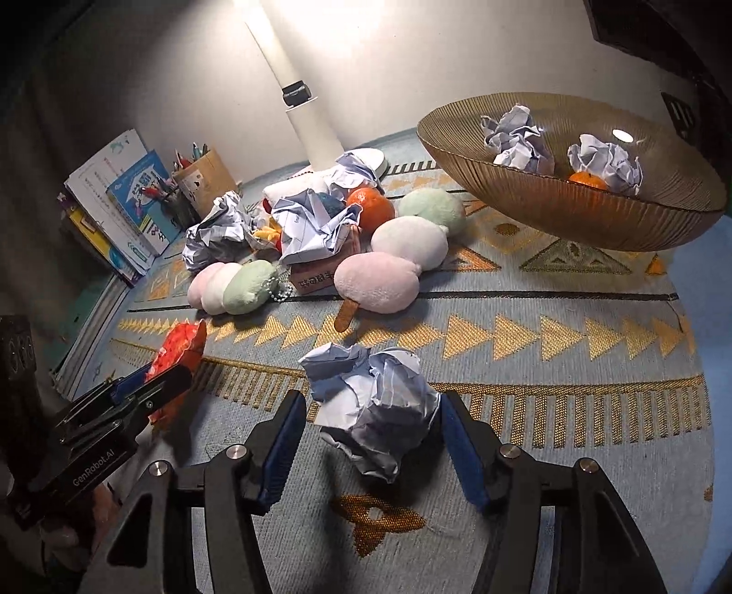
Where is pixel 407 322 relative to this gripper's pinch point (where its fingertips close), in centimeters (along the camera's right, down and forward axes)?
(2.1, -3.7, 3.5)

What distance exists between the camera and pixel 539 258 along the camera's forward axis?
158 millimetres

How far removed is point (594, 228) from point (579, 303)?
0.05 m

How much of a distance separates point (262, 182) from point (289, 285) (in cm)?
34.9

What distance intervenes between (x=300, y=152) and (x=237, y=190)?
5.89 inches

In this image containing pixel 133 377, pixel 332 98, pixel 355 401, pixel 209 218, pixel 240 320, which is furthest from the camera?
pixel 332 98

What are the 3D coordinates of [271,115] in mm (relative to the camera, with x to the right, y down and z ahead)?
(-158, -338, 344)

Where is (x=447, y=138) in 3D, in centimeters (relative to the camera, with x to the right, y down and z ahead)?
(7.0, -16.7, 20.6)

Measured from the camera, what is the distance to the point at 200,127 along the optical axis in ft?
1.20

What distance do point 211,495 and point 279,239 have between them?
0.736 feet

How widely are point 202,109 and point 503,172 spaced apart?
537 millimetres

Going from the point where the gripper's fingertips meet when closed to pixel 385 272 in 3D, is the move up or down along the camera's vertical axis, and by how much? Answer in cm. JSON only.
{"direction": "up", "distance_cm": 6.5}

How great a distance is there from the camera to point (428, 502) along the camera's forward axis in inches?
4.02

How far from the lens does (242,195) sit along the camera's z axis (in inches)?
18.11

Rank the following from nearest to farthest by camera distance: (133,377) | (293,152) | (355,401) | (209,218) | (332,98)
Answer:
(355,401), (133,377), (209,218), (332,98), (293,152)

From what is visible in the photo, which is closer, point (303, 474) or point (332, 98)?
point (303, 474)

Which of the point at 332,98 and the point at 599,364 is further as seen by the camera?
the point at 332,98

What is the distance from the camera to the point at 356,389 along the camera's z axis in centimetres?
10.3

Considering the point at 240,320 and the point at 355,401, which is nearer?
the point at 355,401

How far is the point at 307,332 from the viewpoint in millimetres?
186

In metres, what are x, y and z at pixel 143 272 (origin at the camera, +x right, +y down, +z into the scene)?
(-0.488, -0.111, 0.459)

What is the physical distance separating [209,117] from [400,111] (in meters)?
0.35

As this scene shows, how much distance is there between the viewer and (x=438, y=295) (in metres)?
0.17

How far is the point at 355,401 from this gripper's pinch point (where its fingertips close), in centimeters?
3.2

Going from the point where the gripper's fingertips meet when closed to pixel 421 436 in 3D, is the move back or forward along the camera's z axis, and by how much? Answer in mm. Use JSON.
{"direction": "back", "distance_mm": 26}

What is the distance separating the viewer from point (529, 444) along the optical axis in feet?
0.33

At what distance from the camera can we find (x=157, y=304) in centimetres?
32.5
